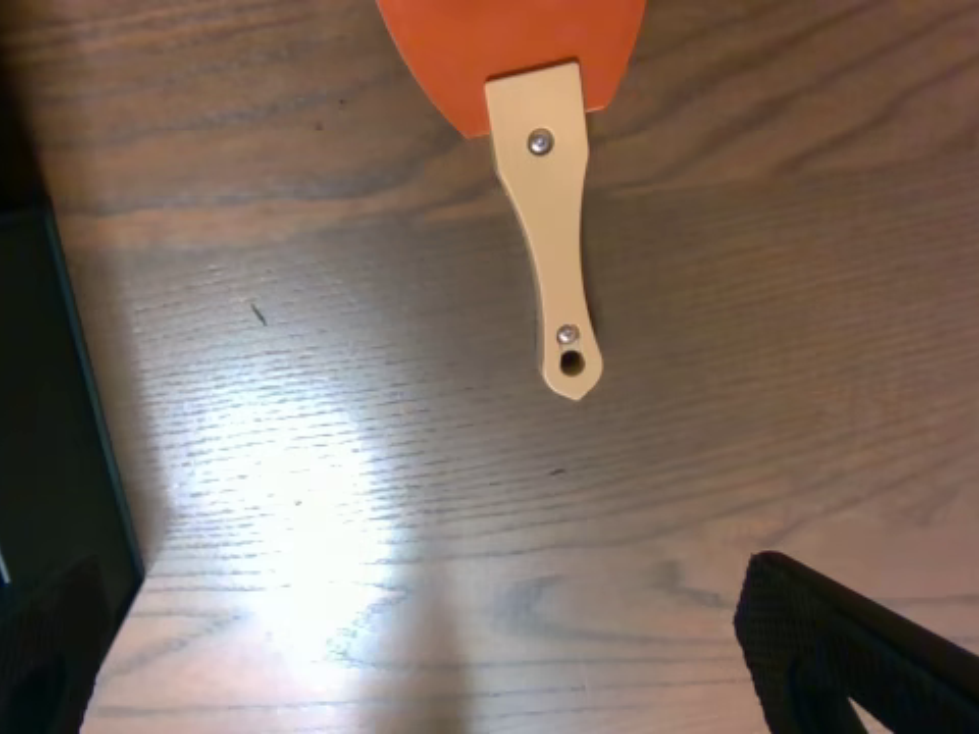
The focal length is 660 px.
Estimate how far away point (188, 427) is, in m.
0.292
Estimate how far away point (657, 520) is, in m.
0.316
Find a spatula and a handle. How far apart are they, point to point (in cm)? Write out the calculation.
Spatula: pixel (517, 62), depth ≈ 22.9 cm
Handle: pixel (535, 98), depth ≈ 23.2 cm
Offset across the image ≈ 1.3 cm
Depth offset = 23.2 - 22.9 = 0.3 cm
Straight-line distance = sqrt(offset across the image^2 + depth offset^2) = sqrt(1.3^2 + 0.3^2) = 1.3 cm
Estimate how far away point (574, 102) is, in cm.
23.3
